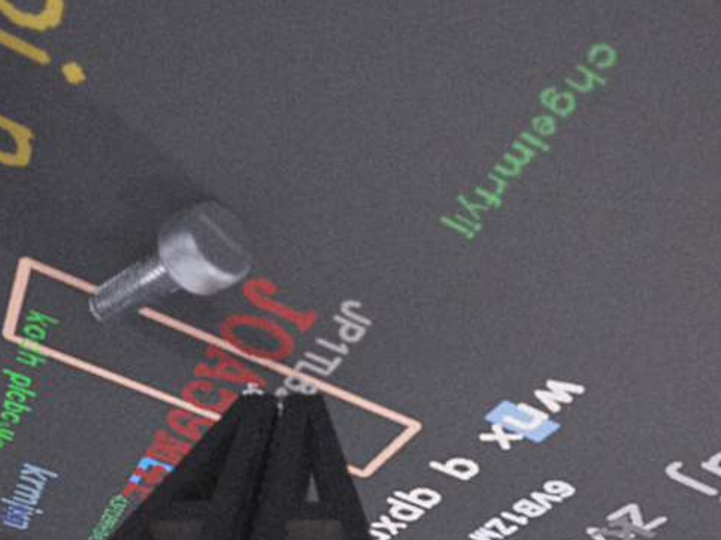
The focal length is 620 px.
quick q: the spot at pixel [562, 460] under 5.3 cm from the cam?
no
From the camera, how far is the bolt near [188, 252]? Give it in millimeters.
about 75 mm
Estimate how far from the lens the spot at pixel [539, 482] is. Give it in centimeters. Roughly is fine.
about 12 cm
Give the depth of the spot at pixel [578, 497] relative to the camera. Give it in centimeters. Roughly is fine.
about 12 cm
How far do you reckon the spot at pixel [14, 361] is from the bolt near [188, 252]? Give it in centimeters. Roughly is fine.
about 6 cm
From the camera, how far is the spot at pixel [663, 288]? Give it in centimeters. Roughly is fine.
about 8 cm
